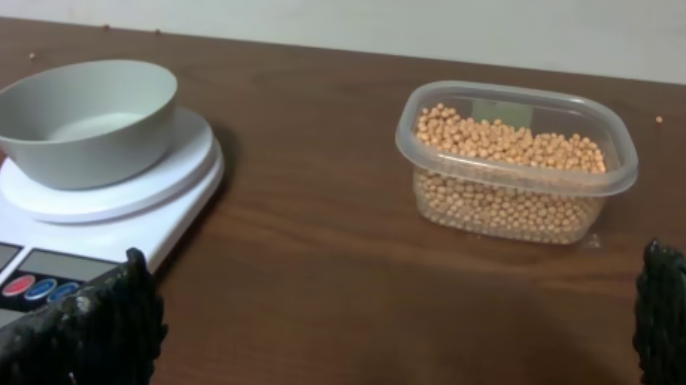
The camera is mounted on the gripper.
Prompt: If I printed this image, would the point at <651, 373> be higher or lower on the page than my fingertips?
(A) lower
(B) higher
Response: (A) lower

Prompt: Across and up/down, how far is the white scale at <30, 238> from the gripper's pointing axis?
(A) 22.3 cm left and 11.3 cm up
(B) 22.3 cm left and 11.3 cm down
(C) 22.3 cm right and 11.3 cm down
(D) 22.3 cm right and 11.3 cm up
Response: (B) 22.3 cm left and 11.3 cm down

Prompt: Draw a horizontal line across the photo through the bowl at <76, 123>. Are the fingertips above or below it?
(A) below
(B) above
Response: (A) below

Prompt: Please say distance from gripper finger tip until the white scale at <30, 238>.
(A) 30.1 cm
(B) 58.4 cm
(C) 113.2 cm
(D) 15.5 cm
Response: (A) 30.1 cm

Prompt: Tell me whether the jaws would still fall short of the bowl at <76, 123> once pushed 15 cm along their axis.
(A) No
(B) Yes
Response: (B) Yes

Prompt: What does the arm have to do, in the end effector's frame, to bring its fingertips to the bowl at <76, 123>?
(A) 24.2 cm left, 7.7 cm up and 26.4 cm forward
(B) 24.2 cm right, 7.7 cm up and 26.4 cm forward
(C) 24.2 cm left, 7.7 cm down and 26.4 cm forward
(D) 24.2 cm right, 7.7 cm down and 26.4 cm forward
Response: (C) 24.2 cm left, 7.7 cm down and 26.4 cm forward

